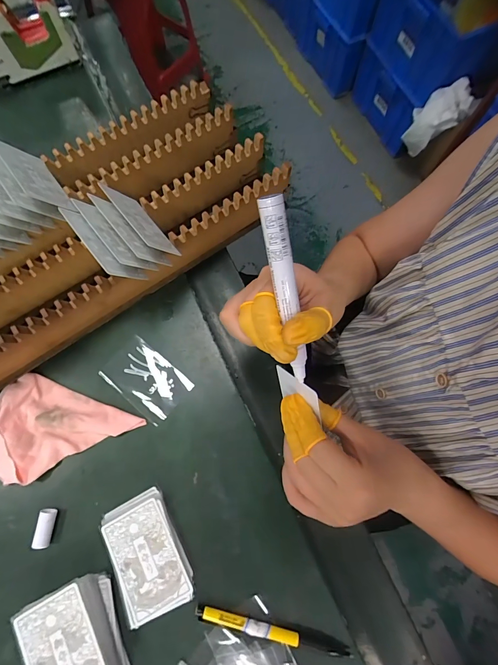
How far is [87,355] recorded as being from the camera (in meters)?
0.344

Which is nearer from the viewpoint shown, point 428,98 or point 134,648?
point 134,648

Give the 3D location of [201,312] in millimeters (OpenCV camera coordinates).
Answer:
(-55, -23, 362)

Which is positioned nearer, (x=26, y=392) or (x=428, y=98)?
(x=26, y=392)

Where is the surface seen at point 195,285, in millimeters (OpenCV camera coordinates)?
(-65, -56, 379)

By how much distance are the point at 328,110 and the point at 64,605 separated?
1679 millimetres

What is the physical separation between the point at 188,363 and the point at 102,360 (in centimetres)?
9.3

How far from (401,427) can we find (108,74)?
0.600 meters

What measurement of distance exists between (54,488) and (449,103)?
4.907ft

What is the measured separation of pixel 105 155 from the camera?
36.9 centimetres

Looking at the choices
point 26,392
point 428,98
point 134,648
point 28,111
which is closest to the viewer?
point 134,648

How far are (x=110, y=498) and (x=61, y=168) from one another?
0.354m

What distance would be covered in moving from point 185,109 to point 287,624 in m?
0.554

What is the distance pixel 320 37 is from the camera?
123.9 centimetres

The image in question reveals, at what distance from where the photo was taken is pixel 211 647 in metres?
0.270

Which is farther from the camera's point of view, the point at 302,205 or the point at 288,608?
the point at 302,205

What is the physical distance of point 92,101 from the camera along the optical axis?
0.447 metres

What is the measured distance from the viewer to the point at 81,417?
12.45 inches

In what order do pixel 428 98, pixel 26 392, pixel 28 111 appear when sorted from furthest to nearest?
pixel 428 98 → pixel 28 111 → pixel 26 392

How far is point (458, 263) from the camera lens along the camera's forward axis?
254mm

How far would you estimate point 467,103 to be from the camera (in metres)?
1.060

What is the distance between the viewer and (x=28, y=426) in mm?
316

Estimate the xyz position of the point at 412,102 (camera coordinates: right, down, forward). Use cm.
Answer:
(60.9, -86.0, 118.0)
